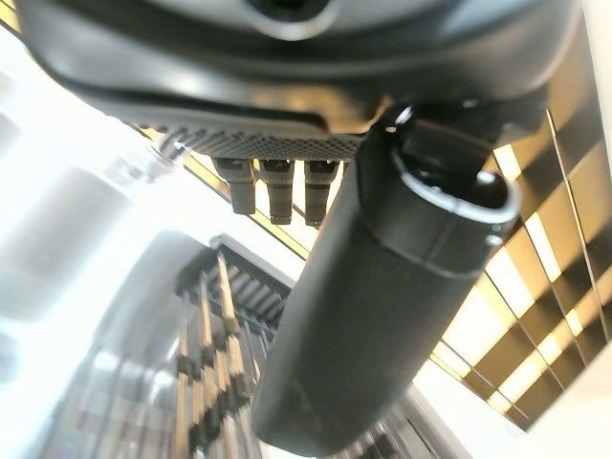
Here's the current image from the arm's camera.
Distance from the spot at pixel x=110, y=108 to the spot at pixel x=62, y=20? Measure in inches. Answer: Approx. 0.6 in.
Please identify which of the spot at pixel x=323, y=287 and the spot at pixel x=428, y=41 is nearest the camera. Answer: The spot at pixel x=428, y=41.
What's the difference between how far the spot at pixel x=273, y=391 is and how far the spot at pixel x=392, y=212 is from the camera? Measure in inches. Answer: Approx. 1.3 in.
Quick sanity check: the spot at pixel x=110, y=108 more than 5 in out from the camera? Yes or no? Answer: No.
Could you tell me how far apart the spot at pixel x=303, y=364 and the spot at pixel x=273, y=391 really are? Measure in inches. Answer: Approx. 0.8 in.
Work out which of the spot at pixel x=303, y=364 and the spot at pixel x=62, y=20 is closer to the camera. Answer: The spot at pixel x=62, y=20.
